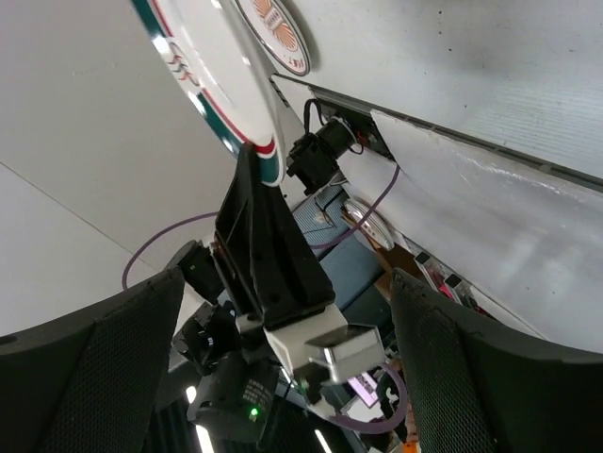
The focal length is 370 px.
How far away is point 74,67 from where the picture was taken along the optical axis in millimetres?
713

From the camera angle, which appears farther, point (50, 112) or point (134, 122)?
point (134, 122)

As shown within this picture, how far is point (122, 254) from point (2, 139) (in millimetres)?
348

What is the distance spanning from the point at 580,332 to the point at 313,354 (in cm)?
51.5

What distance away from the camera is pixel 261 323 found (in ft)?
0.884

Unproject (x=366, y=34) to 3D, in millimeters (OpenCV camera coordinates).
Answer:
(74, -228, 422)

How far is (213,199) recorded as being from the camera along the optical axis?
980mm

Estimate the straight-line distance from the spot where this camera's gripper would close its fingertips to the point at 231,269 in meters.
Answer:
0.154

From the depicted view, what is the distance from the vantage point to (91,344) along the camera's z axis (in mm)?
83

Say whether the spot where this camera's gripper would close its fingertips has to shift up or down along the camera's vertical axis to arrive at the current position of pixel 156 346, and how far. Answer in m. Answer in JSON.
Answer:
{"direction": "down", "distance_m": 0.021}

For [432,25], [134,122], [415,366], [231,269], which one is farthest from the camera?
[134,122]

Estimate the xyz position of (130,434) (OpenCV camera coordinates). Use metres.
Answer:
(-0.048, 0.056, 0.102)

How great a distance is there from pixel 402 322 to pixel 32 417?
4.09 inches

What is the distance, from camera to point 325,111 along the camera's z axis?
0.725 metres

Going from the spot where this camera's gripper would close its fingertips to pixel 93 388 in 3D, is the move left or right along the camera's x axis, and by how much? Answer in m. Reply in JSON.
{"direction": "left", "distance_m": 0.042}

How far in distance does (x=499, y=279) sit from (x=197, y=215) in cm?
72.4

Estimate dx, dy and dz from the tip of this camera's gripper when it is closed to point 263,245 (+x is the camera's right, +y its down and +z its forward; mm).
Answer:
(-22, -7, 120)

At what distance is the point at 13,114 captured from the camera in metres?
0.703

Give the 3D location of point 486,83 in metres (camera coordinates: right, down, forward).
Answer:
(0.165, -0.132, 0.325)

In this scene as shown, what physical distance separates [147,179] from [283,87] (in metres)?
0.389

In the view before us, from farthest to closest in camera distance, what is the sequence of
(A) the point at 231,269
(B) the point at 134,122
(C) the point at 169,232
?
1. (C) the point at 169,232
2. (B) the point at 134,122
3. (A) the point at 231,269

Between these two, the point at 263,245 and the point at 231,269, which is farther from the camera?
the point at 231,269

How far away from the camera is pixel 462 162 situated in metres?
0.458

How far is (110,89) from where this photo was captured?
0.757 metres

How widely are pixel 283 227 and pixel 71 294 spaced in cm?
87.3

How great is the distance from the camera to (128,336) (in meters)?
0.100

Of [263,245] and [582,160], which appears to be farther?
[582,160]
